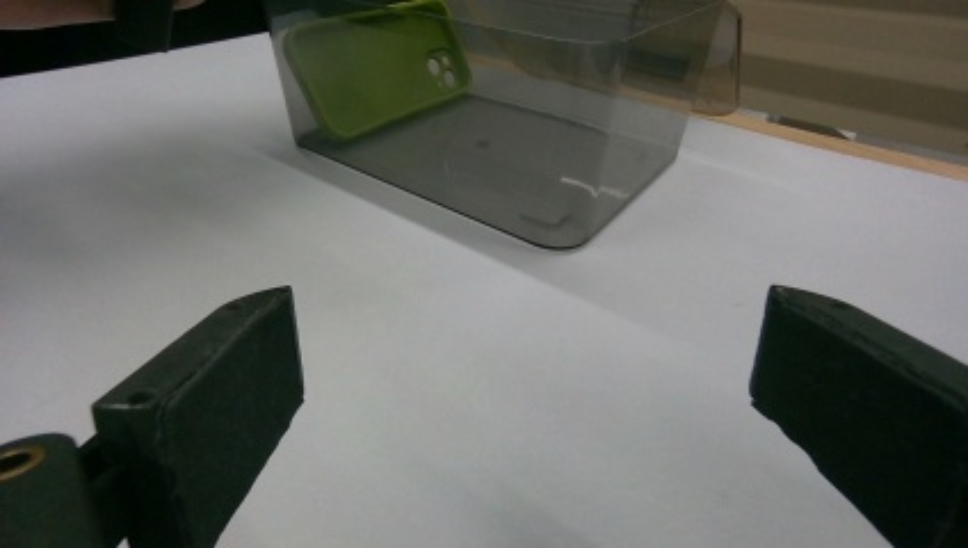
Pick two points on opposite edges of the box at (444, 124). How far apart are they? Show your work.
Real size ~ 25.0 cm
Opposite edges: (293, 124), (683, 124)
Size in the image = 683 - 293 = 390 px
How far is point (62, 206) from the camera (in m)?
0.272
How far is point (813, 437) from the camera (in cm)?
8.0
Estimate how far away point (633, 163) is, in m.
0.265
